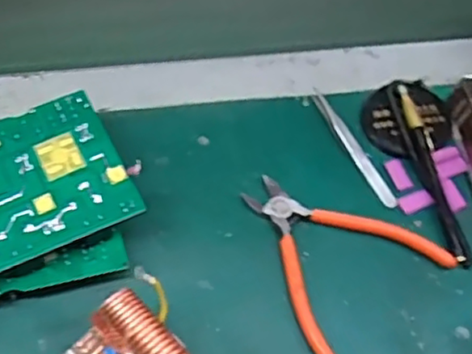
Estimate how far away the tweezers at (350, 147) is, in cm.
49.5
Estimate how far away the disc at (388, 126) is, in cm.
50.5
